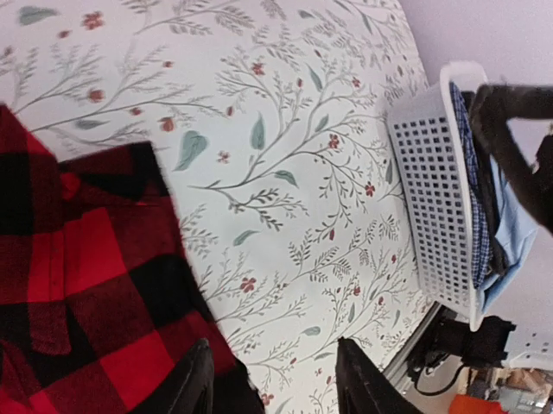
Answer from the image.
(1) Tell me: left or right, which way does the cloth seen at (480, 236) have to move in this photo to be in line with the gripper?
Solution: left
(2) Which way, right or left, must a person slide the basket seen at (423, 129) in this image to put it in line with the gripper?
Solution: left
(3) To avoid the basket seen at (423, 129), does the gripper need to move down or up in the image?
Solution: down
(4) Measured from the basket seen at (423, 129), is the cloth seen at (480, 236) up or down in the camera frame?
Solution: down
(5) Picture the gripper moving 0.5 metres forward the way it points: would its fingertips end up short of the basket seen at (423, 129)? Yes or no?
Solution: no
